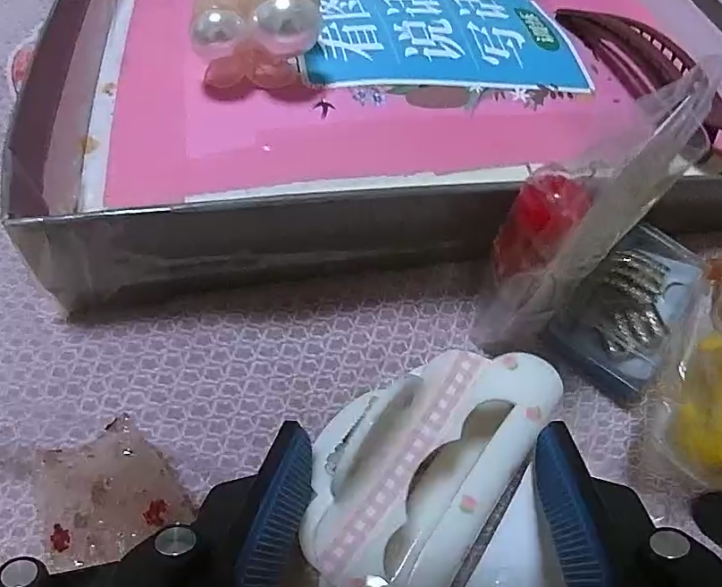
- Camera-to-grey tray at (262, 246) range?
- Measured from the camera, the grey tray at (262, 246) is 12.5 cm away.
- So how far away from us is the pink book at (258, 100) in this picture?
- In this image, the depth of the pink book at (258, 100) is roughly 17.7 cm.
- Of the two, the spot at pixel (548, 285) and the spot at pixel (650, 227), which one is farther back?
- Of the spot at pixel (548, 285) and the spot at pixel (650, 227), the more remote from the camera is the spot at pixel (650, 227).
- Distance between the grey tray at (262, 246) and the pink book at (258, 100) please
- The Euclidean distance from the grey tray at (262, 246) to the pink book at (258, 100) measures 7.6 cm.
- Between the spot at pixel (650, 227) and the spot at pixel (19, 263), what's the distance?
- The spot at pixel (650, 227) and the spot at pixel (19, 263) sit about 18.4 cm from each other.
